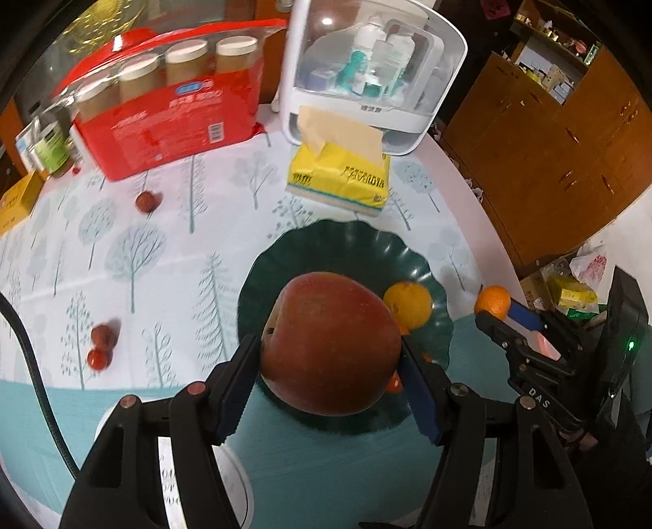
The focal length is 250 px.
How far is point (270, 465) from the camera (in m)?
0.198
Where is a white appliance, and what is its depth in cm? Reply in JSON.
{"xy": [331, 63], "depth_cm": 27.0}
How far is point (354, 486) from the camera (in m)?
0.200
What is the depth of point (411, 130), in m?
0.350
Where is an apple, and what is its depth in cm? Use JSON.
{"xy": [331, 337], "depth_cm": 8.5}
